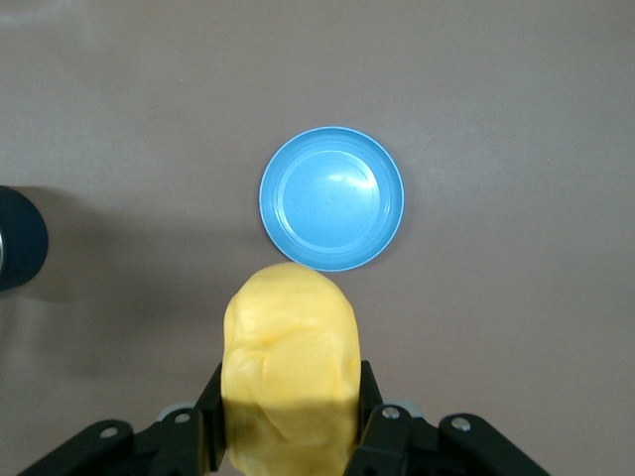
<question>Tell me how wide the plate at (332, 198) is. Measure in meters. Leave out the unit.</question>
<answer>0.201</answer>
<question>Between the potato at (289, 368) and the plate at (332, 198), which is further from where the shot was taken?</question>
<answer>plate</answer>
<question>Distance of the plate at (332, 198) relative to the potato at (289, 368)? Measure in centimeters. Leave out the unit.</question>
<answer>43.5</answer>
